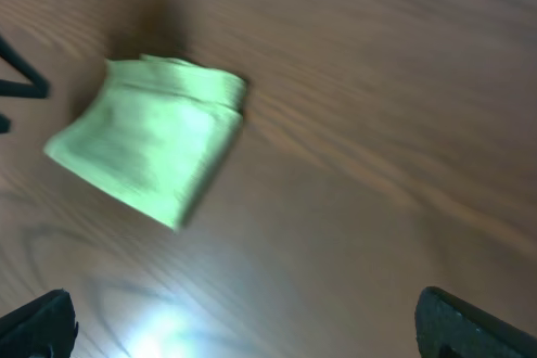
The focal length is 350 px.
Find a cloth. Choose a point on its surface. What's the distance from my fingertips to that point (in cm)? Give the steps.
Where the fingertips would meet: at (239, 315), depth ≈ 9.5 cm
Cloth: at (142, 145), depth ≈ 37.2 cm
Ahead = object depth − fingertip depth = 37.2 − 9.5 = 27.7 cm
Right of the fingertips ≈ -10.3 cm
Down from the fingertips ≈ -7.7 cm
Distance = √(ahead² + right² + down²) = √(27.7² + (-10.3)² + (-7.7)²) = 30.5 cm
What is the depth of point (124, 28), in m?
0.453
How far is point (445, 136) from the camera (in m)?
0.327
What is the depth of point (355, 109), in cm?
35.4
